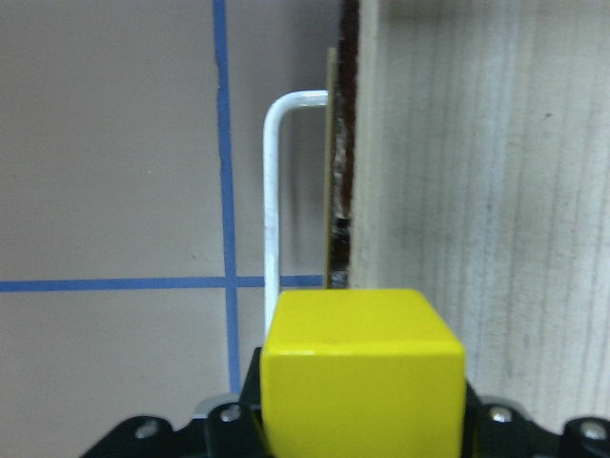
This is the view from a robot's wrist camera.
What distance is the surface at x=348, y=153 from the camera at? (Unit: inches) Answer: Looks like 8.9 in.
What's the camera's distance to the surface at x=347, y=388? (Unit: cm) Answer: Roughly 11.3 cm from the viewpoint.
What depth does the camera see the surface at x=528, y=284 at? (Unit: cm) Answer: Somewhere near 23.5 cm.
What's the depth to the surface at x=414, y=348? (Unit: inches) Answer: It's about 4.4 in away.
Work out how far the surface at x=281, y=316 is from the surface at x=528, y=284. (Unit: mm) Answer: My estimate is 162 mm.
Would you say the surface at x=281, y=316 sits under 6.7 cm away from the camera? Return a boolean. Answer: false
